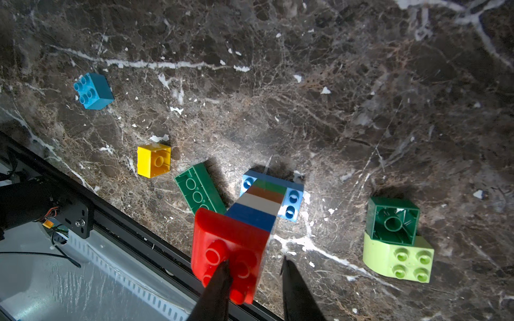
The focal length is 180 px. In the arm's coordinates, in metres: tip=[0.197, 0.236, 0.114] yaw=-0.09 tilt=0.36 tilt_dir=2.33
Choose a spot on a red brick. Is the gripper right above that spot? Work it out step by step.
Red brick: at (222, 236)
Where the gripper would land: (255, 267)
Gap right in the picture: about -0.017 m
Gap up in the picture: about 0.015 m
Picture right, in the arm's axes = (cos(yaw), sin(yaw)) = (cos(-0.09), sin(-0.09)) = (0.996, -0.090)
Picture up, in the arm's axes = (-sin(yaw), cos(yaw)) = (0.090, 0.996)
Move = gap right * picture right + gap up * picture up = -0.017 * (0.996, -0.090) + 0.015 * (0.090, 0.996) = (-0.016, 0.016) m
Goal = tip + move = (0.197, 0.236) + (-0.016, 0.016) = (0.181, 0.252) m
Length of the move = sqrt((-0.016)^2 + 0.016^2) = 0.023 m
Lined up (within 0.02 m)? 0.023 >= 0.02, so no
